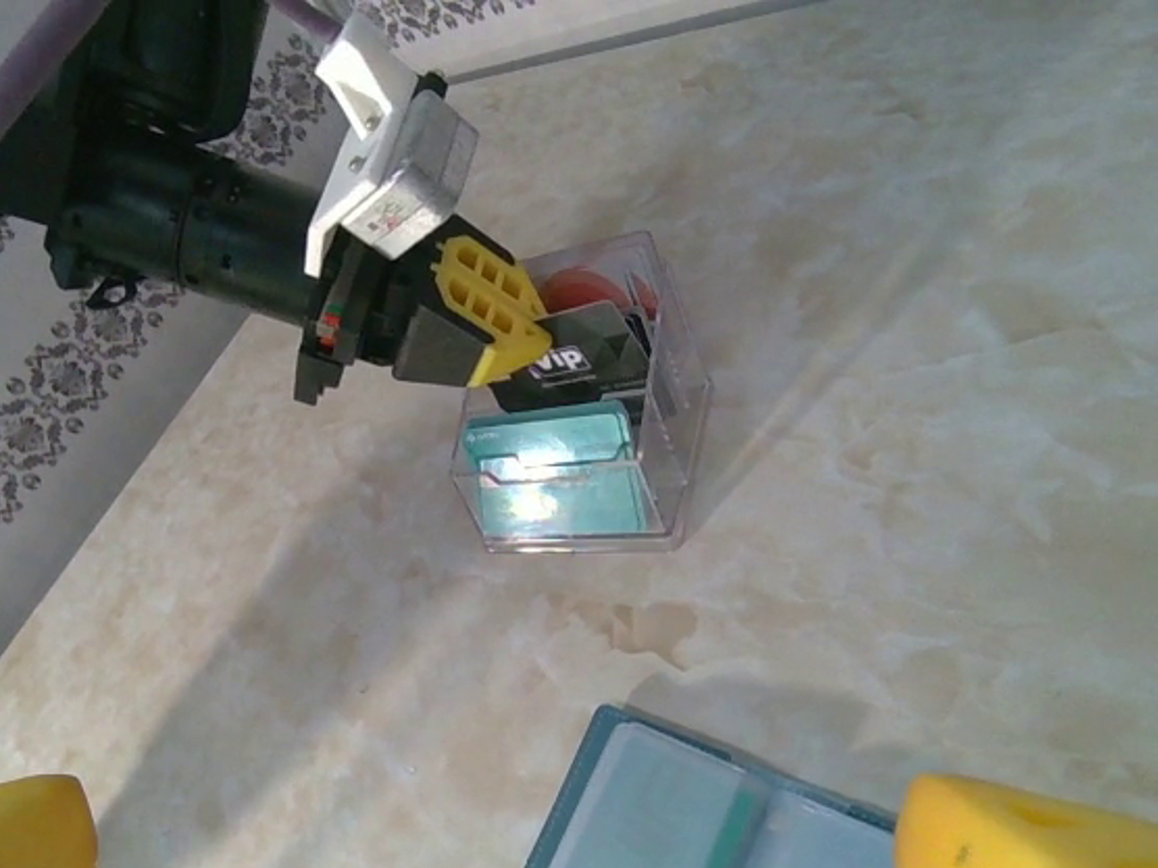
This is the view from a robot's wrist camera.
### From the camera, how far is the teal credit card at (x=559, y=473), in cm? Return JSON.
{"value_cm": 37.3}

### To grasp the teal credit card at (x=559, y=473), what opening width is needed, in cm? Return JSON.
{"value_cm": 5.8}

